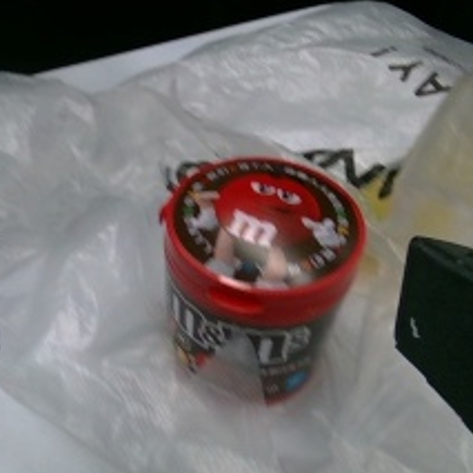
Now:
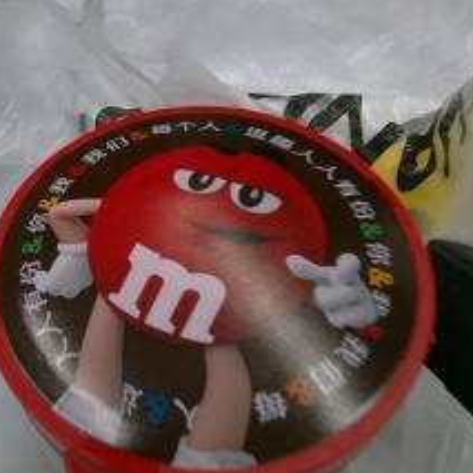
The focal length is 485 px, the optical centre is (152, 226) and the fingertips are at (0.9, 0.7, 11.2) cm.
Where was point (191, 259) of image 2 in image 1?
[261, 217]
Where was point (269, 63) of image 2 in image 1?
[294, 136]
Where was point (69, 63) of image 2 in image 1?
[161, 131]
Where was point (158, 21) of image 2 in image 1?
[221, 108]
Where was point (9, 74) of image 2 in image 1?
[126, 136]
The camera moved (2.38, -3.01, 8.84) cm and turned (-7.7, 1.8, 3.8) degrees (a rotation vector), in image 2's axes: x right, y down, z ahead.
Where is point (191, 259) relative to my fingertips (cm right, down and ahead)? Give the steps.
Same point in image 1: (261, 217)
Lens distortion: small
Without the rotation = (261, 217) rotated by (7.7, -1.8, -3.8) degrees = (243, 145)
Parallax in y = 145 − 259 = -114 px
Pixels from centre = 145 − 226 = -81 px
Depth = (focal length × move down − pixels from centre × move ahead) / parallax = (485 × (-3.01) − (-81) × 8.84) / (-114) = (-1459.85 − (-716.04)) / (-114) = -743.81 / (-114) = 6.5 cm
Right of the camera = (x − centre x) × depth / focal length = (191 − 152) × 6.5 / 485 = 0.5 cm
Down from the camera = (y − centre y) × depth / focal length = (259 − 226) × 6.5 / 485 = 0.4 cm
From the fingertips = (right, down, depth) − fingertips = (0.5, 0.4, 6.5) − (0.9, 0.7, 11.2) = (-0.4, -0.3, -4.7) cm
Is that point where the fingertips would close? maybe
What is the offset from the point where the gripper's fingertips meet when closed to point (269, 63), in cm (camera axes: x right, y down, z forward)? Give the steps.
Same point in image 1: (294, 136)
Lens distortion: small
Without the rotation = (294, 136) rotated by (7.7, -1.8, -3.8) degrees = (274, 58)
Parallax in x = 274 − 269 = 5 px, too small to triangulate
Depth by eye ≈ 17.1 cm
Right of the camera = (x − centre x) × depth / focal length = (269 − 152) × 17.1 / 485 = 4.1 cm
Down from the camera = (y − centre y) × depth / focal length = (63 − 226) × 17.1 / 485 = -5.7 cm
From the fingertips = (right, down, depth) − fingertips = (4.1, -5.7, 17.1) − (0.9, 0.7, 11.2) = (3.2, -6.4, 5.9) cm
Is that point where the fingertips would close? no
